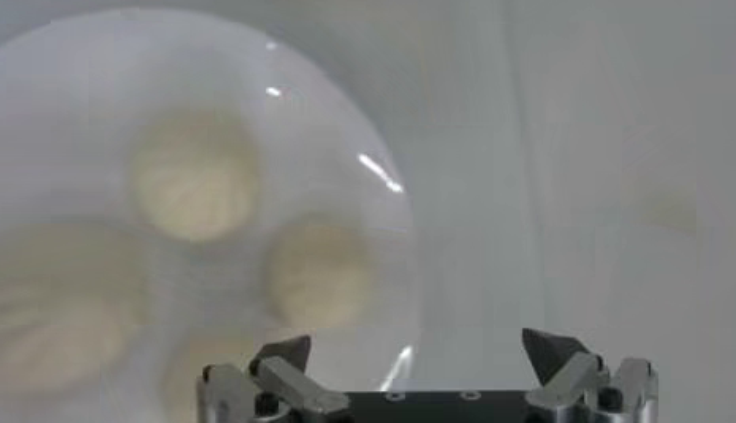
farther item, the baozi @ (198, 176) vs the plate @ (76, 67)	The baozi.
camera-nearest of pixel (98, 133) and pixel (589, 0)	Pixel (98, 133).
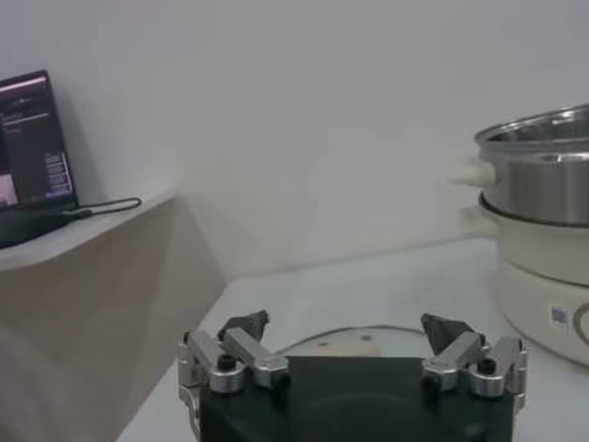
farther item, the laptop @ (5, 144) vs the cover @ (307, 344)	The laptop.
